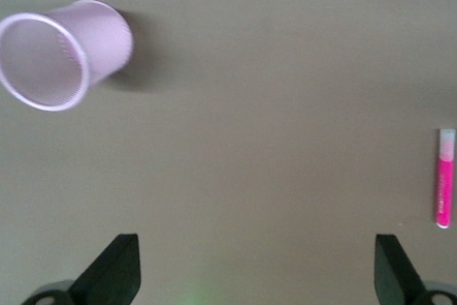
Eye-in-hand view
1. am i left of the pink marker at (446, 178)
yes
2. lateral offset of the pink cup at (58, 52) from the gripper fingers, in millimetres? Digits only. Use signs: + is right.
-234
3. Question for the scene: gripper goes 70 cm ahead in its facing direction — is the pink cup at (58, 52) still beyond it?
no
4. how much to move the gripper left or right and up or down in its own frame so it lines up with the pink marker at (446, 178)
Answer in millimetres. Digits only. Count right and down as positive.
[200, 46]
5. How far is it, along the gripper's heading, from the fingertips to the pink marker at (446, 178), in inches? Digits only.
11.6
